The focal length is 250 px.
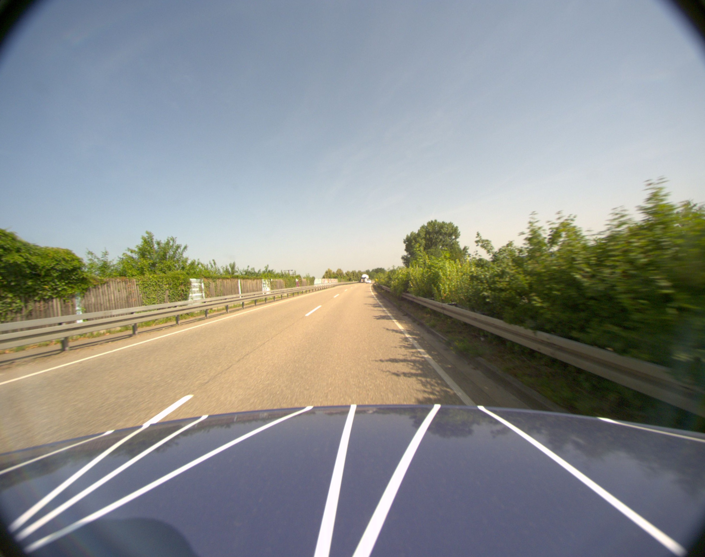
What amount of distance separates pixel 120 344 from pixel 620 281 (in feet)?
38.5

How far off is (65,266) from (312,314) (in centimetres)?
890

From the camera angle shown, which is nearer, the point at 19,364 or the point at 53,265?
the point at 19,364

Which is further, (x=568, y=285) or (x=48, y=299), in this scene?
(x=48, y=299)

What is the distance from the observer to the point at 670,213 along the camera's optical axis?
94.7 inches

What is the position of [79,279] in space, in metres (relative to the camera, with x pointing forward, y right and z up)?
(8.86, -9.81, 0.05)

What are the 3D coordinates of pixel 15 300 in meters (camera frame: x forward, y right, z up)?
(7.42, -10.13, -0.59)

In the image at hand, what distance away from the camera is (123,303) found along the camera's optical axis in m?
10.8

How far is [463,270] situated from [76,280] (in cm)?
1324

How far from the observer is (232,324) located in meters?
10.1

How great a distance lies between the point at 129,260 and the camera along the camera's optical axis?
14.2 m

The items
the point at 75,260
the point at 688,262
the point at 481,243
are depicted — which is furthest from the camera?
the point at 75,260

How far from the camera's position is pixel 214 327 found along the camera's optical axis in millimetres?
9736

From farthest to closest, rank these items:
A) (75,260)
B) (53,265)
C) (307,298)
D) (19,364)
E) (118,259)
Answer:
(307,298)
(118,259)
(75,260)
(53,265)
(19,364)

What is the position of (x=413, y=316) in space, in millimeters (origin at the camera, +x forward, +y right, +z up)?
(9438, 2262, -1343)

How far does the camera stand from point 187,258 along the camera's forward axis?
1603cm

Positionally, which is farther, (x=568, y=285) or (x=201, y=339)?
(x=201, y=339)

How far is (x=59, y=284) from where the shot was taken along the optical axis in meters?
8.41

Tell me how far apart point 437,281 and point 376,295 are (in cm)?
1569

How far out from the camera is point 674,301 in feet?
6.55

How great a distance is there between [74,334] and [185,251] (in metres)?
10.8

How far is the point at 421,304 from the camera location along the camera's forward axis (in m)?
9.63

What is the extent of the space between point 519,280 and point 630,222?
6.72 feet
